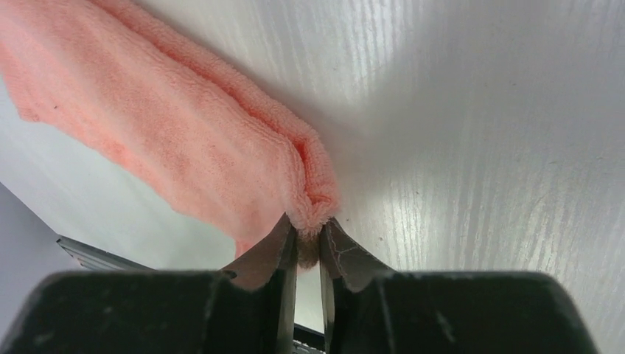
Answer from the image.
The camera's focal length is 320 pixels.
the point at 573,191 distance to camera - 109 millimetres.
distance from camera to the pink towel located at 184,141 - 175 millimetres.
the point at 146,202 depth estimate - 288 millimetres.
